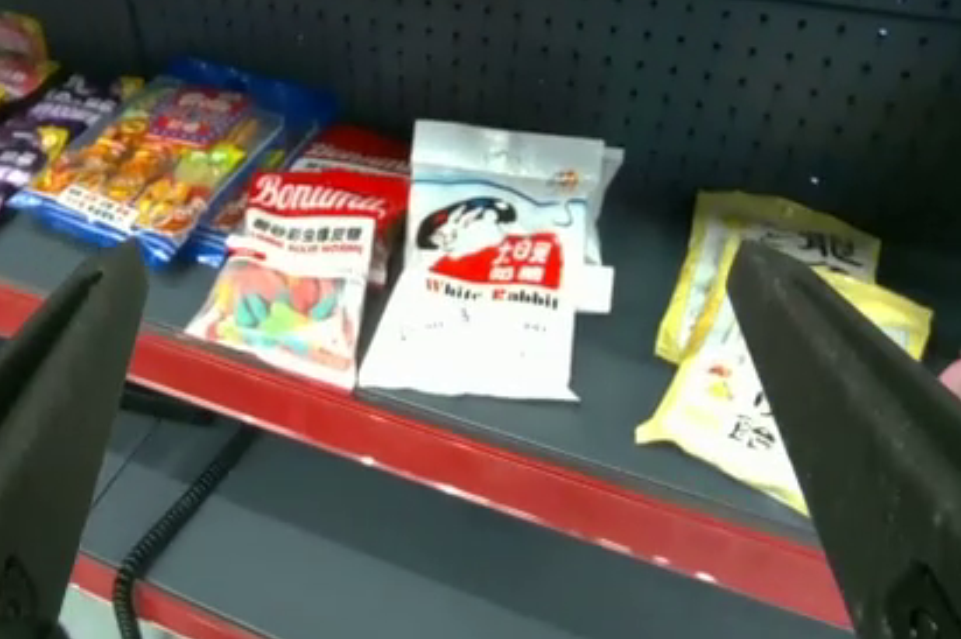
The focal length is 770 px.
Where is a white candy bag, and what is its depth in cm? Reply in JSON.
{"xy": [474, 339], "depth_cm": 50.1}
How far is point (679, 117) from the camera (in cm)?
60.0
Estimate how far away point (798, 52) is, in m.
0.535
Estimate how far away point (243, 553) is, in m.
0.850
